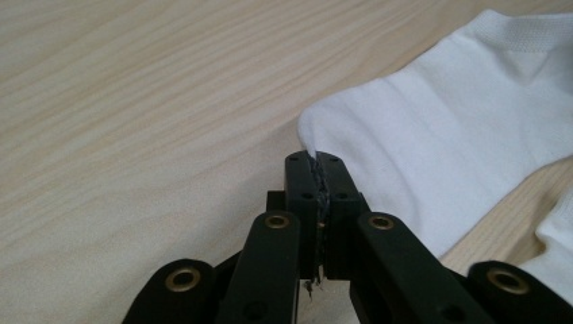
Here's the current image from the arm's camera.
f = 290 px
Weighing the point at (504,143) against the point at (473,57) for camera distance, the nearer is the point at (504,143).
The point at (370,284) appears at a camera distance of seven centimetres.
As for the point at (110,285) and the point at (391,234), the farther away is the point at (110,285).
The point at (464,207) is at a depth of thirteen centimetres.
The depth at the point at (245,73) is fifteen centimetres.
The point at (464,207) and the point at (370,284) are eight centimetres apart.
